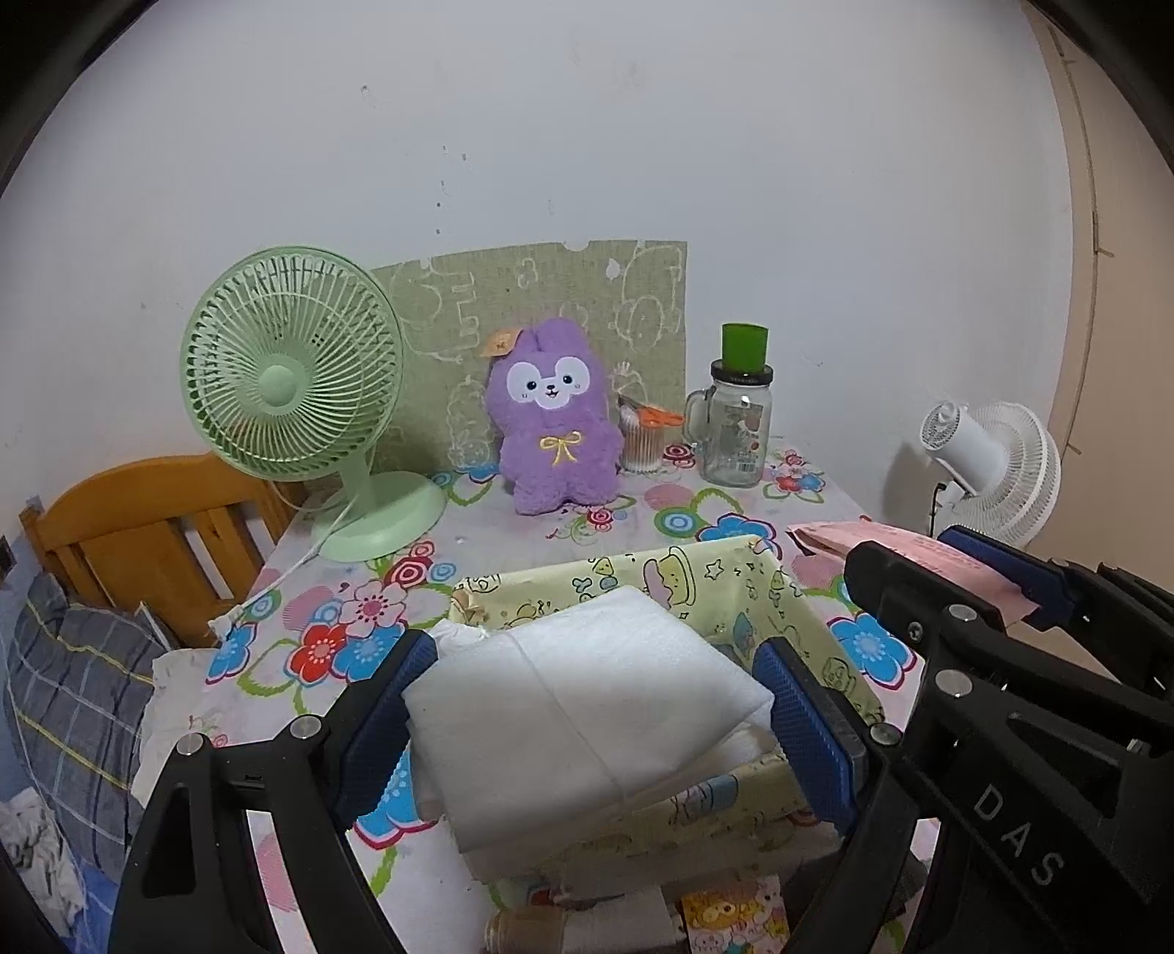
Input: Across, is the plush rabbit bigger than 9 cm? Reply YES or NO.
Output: YES
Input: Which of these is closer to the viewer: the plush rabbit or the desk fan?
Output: desk fan
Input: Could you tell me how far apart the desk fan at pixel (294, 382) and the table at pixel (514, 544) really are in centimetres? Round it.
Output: 26
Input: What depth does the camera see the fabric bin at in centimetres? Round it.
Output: 29
